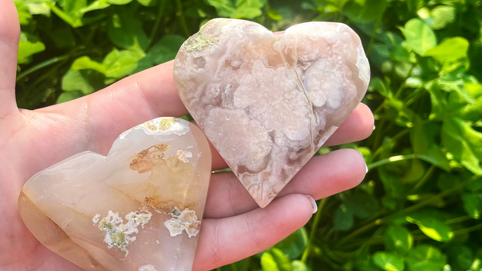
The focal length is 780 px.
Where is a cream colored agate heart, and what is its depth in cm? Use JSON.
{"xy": [127, 209], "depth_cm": 29.9}
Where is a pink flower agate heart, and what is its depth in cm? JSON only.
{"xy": [270, 94], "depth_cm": 30.0}
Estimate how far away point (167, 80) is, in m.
0.31
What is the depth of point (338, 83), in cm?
29.7
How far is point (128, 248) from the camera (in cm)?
29.6
